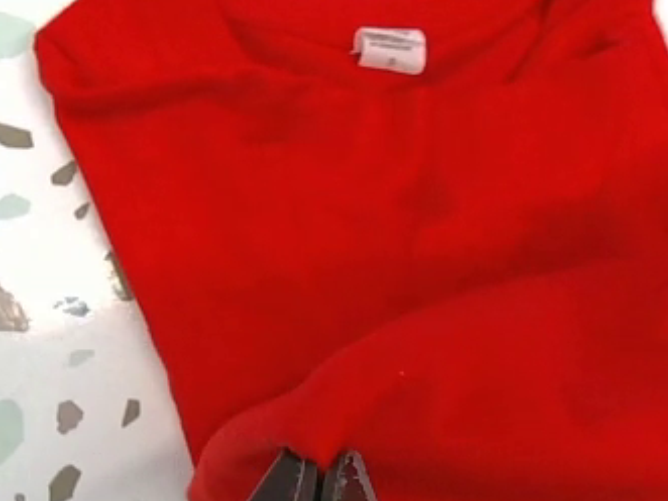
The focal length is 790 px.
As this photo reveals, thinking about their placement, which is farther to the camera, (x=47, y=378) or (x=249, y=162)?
(x=249, y=162)

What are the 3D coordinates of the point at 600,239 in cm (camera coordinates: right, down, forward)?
(11.3, -0.5, 33.0)

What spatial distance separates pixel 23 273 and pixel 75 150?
0.045 meters

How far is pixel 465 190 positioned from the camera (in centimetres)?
31.2

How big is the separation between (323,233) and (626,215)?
13.6 cm

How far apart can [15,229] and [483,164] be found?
0.175 meters

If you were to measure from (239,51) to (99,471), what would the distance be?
157mm

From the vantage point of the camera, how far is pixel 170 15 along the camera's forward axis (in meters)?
0.288

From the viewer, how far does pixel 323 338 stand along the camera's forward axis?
0.941 feet

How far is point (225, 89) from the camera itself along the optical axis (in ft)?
0.946

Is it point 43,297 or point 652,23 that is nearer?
point 43,297

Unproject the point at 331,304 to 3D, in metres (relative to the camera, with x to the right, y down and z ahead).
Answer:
(-0.001, 0.020, 0.289)

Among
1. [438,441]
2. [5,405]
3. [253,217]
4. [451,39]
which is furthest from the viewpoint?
[451,39]

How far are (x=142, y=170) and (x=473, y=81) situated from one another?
0.453ft

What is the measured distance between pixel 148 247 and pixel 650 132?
0.221 m

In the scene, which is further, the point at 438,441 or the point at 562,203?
the point at 562,203

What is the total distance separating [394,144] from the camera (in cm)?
30.6

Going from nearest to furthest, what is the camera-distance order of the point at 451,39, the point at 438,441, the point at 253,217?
the point at 438,441, the point at 253,217, the point at 451,39

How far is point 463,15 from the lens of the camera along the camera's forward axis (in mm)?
329

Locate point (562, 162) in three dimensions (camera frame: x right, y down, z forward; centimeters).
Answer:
(9.5, -3.6, 32.8)

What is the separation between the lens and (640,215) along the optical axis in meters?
0.338

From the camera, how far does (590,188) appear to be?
33.0 cm

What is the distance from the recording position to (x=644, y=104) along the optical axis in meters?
0.346
